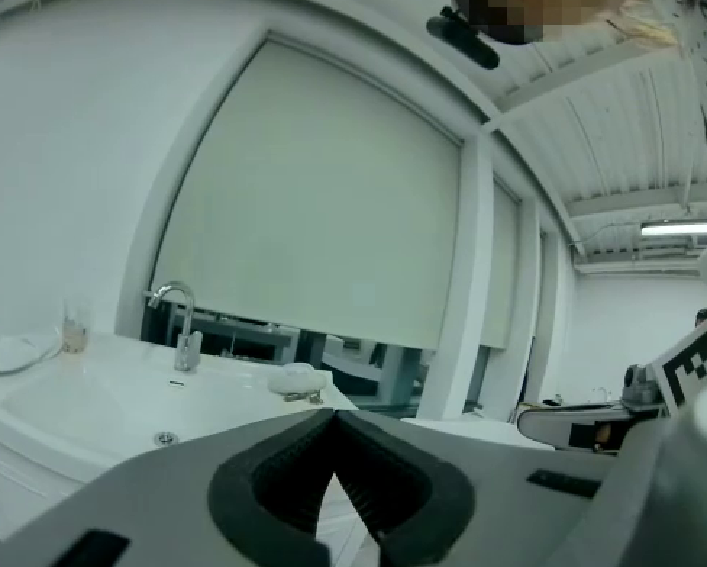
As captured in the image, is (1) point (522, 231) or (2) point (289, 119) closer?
(2) point (289, 119)

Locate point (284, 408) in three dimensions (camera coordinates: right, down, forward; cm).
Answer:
(-18.5, 34.3, 52.3)

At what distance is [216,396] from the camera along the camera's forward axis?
472 millimetres

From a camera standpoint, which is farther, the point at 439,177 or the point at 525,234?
the point at 525,234

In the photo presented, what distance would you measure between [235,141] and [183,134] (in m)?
0.25

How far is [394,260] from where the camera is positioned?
1.18m

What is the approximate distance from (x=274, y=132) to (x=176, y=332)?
128.6cm

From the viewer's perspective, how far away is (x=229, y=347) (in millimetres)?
1246

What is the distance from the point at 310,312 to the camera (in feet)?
3.12

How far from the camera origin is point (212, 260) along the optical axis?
0.77 metres

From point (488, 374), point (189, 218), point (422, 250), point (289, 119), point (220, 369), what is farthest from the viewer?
point (488, 374)

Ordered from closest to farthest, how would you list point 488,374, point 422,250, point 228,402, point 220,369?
point 228,402, point 220,369, point 422,250, point 488,374

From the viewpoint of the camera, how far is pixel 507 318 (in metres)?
1.84

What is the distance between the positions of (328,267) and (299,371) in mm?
516

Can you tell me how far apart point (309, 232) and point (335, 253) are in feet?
0.50

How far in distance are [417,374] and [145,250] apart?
6.056 feet

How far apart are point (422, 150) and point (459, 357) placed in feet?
4.39

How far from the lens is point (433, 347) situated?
1.32 metres

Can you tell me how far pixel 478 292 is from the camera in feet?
4.29

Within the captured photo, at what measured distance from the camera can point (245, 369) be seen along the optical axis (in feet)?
2.08

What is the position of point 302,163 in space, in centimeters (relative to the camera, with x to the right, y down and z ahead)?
(-23.1, -57.3, 95.4)

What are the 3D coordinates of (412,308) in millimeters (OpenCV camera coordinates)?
(337, 138, 1234)

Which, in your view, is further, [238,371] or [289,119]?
[289,119]
